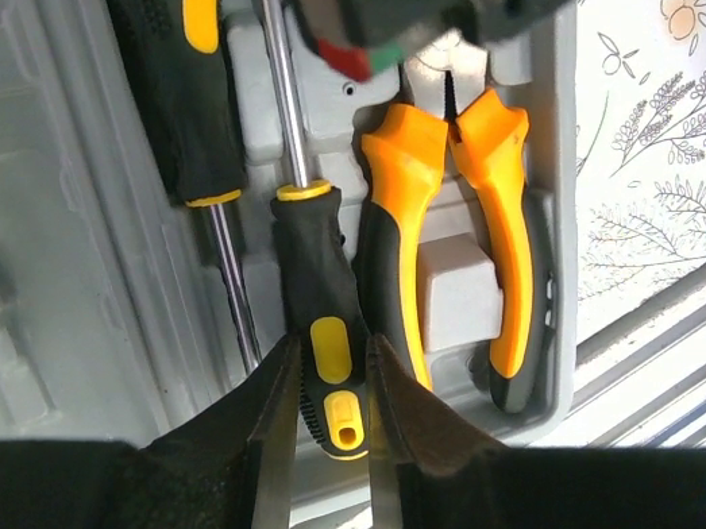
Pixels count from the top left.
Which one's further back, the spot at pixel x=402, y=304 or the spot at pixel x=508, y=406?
The spot at pixel x=508, y=406.
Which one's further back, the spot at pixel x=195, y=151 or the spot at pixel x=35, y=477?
The spot at pixel x=195, y=151.
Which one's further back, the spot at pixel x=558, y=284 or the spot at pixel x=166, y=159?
The spot at pixel x=558, y=284.
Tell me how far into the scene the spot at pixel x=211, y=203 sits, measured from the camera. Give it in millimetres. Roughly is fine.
123 millimetres.
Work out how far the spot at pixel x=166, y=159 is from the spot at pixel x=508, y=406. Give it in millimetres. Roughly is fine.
128 millimetres.
